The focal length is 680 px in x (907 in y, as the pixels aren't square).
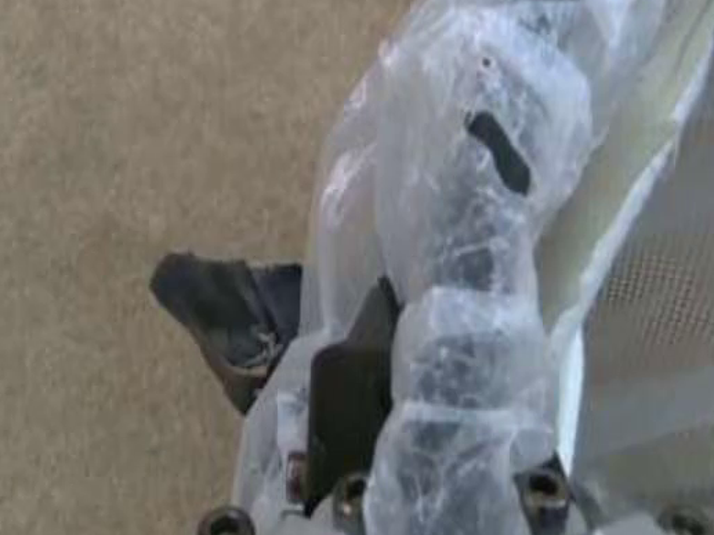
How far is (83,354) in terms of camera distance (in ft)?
1.163

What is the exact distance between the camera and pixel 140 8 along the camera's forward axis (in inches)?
17.30

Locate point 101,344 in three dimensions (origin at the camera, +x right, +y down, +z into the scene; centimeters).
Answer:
(-13.7, 3.1, 35.9)

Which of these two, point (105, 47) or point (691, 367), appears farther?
point (105, 47)

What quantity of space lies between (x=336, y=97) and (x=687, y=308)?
0.270m

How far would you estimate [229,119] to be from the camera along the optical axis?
428 mm

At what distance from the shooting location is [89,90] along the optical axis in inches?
16.12

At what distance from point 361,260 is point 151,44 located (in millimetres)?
329

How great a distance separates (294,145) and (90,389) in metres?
0.168

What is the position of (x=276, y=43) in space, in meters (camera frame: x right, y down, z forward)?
(-0.053, -0.110, 0.458)

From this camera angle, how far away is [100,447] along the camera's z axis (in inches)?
13.41

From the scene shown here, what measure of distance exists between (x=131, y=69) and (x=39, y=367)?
0.502 feet

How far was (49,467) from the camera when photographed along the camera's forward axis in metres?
0.330

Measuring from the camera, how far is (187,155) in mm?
412

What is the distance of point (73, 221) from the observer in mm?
378

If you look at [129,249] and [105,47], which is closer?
[129,249]

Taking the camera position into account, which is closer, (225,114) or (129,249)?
(129,249)

